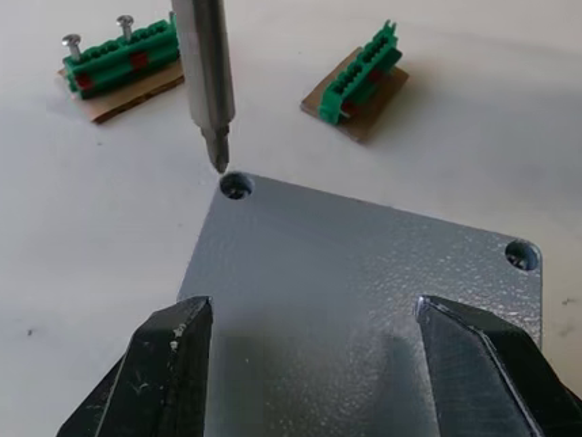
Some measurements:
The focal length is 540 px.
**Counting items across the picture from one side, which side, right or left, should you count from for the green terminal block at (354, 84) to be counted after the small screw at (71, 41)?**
left

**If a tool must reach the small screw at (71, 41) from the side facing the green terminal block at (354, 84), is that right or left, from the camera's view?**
right

